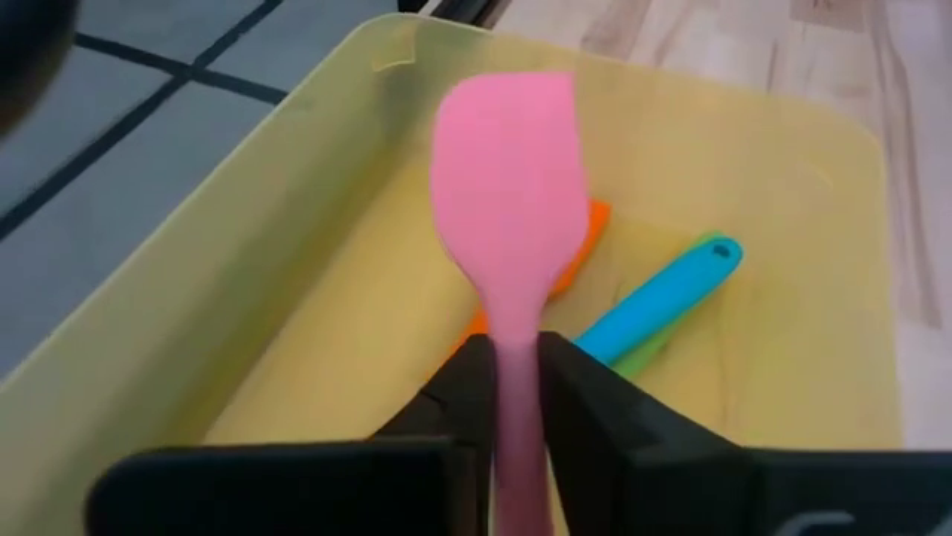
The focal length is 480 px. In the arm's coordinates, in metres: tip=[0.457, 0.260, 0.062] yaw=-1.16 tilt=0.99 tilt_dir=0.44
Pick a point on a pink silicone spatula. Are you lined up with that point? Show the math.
Pink silicone spatula: at (506, 210)
Going straight down, the gripper lands at: (524, 357)
Gap right in the picture ≈ -0.003 m
Gap up in the picture ≈ 0.018 m
Picture right, in the arm's axes = (cos(yaw), sin(yaw)) = (cos(-1.16), sin(-1.16)) = (0.399, -0.917)
Picture up, in the arm's axes = (-sin(yaw), cos(yaw)) = (0.917, 0.399)
Move = gap right * picture right + gap up * picture up = -0.003 * (0.399, -0.917) + 0.018 * (0.917, 0.399) = (0.015, 0.010) m
Target = tip + move = (0.457, 0.260) + (0.015, 0.010) = (0.472, 0.270) m
Length of the move = sqrt(0.015^2 + 0.010^2) = 0.018 m
Lined up (within 0.02 m)? 0.018 < 0.02, so yes
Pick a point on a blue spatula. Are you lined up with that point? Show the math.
Blue spatula: at (655, 300)
Going straight down, the gripper lands at: (524, 357)
Gap right in the picture ≈ 0.047 m
Gap up in the picture ≈ 0.038 m
Picture right, in the arm's axes = (cos(yaw), sin(yaw)) = (cos(-1.16), sin(-1.16)) = (0.399, -0.917)
Picture up, in the arm's axes = (-sin(yaw), cos(yaw)) = (0.917, 0.399)
Move = gap right * picture right + gap up * picture up = 0.047 * (0.399, -0.917) + 0.038 * (0.917, 0.399) = (0.054, -0.028) m
Target = tip + move = (0.457, 0.260) + (0.054, -0.028) = (0.511, 0.232) m
Length of the move = sqrt(0.054^2 + (-0.028)^2) = 0.061 m
Lined up (within 0.02 m)? 0.061 >= 0.02, so no
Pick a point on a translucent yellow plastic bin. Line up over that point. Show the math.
Translucent yellow plastic bin: at (225, 314)
Going straight down, the gripper lands at: (524, 357)
Gap right in the picture ≈ -0.098 m
Gap up in the picture ≈ 0.035 m
Picture right, in the arm's axes = (cos(yaw), sin(yaw)) = (cos(-1.16), sin(-1.16)) = (0.399, -0.917)
Picture up, in the arm's axes = (-sin(yaw), cos(yaw)) = (0.917, 0.399)
Move = gap right * picture right + gap up * picture up = -0.098 * (0.399, -0.917) + 0.035 * (0.917, 0.399) = (-0.007, 0.104) m
Target = tip + move = (0.457, 0.260) + (-0.007, 0.104) = (0.450, 0.364) m
Length of the move = sqrt((-0.007)^2 + 0.104^2) = 0.104 m
Lined up already (within 0.02 m)? 0.104 >= 0.02, so no
